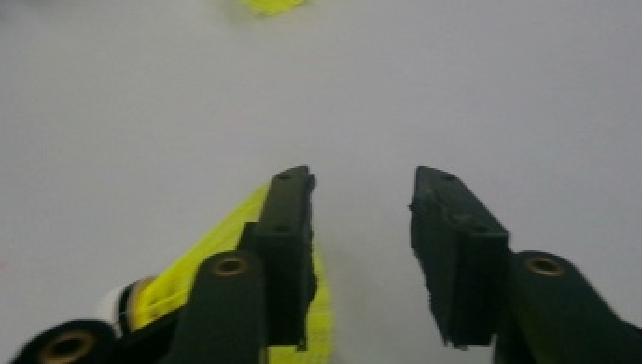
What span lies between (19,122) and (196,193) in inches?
4.91

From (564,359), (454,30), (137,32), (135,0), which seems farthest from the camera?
(135,0)

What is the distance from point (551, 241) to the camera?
0.164 metres

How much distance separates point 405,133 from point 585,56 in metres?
0.122

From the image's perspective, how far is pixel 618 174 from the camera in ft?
0.595

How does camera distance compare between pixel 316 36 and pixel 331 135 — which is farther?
pixel 316 36

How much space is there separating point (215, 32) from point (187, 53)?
26 millimetres

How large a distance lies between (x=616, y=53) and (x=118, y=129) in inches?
11.24

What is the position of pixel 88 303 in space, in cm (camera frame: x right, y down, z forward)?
(-9.2, 4.8, 16.3)

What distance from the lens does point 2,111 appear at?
23.7 cm

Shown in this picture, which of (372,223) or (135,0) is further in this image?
(135,0)

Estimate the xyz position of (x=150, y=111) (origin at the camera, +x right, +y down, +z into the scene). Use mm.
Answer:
(-95, -40, 227)

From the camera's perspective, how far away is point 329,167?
0.195m

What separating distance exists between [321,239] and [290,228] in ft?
0.312

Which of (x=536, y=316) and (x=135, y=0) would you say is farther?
(x=135, y=0)

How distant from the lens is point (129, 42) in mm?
269

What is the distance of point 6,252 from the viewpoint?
180mm

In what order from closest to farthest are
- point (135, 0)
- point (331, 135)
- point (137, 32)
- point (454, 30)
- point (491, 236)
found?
1. point (491, 236)
2. point (331, 135)
3. point (454, 30)
4. point (137, 32)
5. point (135, 0)

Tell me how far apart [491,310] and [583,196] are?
0.132m

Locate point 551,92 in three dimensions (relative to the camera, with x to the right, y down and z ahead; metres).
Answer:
(0.124, -0.048, 0.215)

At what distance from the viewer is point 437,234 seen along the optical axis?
85 mm

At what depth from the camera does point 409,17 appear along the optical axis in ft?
0.861

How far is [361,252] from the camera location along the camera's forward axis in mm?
168
